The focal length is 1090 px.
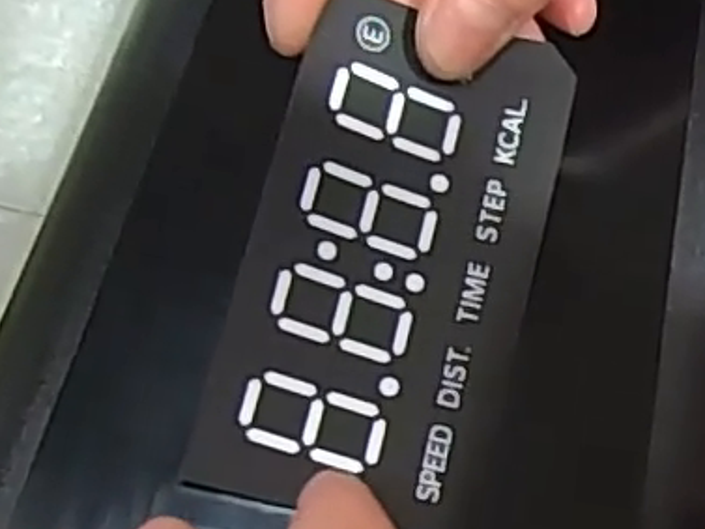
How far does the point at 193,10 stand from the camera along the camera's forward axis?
0.227m

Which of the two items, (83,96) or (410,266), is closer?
(410,266)

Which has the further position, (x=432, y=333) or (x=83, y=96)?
(x=83, y=96)

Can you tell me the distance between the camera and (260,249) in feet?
0.615

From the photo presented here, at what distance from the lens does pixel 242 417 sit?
181 mm

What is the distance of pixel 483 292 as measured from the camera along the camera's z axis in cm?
19.0

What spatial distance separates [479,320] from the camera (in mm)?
188

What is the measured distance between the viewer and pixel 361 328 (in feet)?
0.613

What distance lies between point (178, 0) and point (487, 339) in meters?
0.100

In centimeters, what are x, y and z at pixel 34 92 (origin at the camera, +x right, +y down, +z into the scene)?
(-8.0, -4.3, 28.3)

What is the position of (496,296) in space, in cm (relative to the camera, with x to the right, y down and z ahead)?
(2.5, 0.6, 18.9)

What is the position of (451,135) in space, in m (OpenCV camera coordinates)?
(0.018, -0.023, 0.197)

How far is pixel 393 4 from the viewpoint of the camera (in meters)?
0.199

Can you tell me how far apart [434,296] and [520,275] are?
16 millimetres

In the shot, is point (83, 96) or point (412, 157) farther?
point (83, 96)

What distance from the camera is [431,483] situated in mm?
177

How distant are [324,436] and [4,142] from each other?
0.451 ft

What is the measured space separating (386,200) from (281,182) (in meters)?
0.019

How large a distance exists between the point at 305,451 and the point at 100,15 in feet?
0.526

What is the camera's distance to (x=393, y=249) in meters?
0.191

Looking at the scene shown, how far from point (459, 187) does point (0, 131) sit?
135mm
